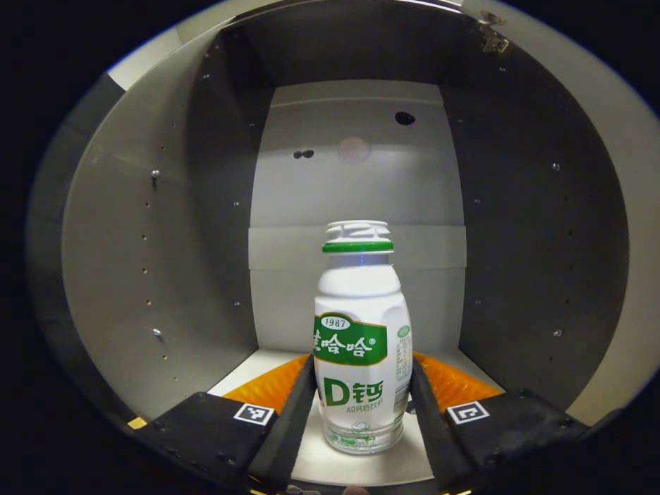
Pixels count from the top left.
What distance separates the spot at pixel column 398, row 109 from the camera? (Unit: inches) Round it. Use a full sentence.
From the lens, the spot at pixel column 398, row 109 is about 13 inches away.

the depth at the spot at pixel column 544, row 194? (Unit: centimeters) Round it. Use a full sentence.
The z-distance from the camera to the spot at pixel column 544, row 194 is 12 centimeters.

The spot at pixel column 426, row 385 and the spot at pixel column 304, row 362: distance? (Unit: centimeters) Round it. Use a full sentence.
The spot at pixel column 426, row 385 and the spot at pixel column 304, row 362 are 7 centimeters apart.

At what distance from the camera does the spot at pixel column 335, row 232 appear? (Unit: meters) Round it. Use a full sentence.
The range from the camera to the spot at pixel column 335, row 232 is 0.11 meters.

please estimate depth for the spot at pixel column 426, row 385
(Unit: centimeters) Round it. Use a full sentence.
From the viewpoint of this photo, the spot at pixel column 426, row 385 is 9 centimeters away.

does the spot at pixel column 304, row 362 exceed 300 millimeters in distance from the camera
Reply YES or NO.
NO

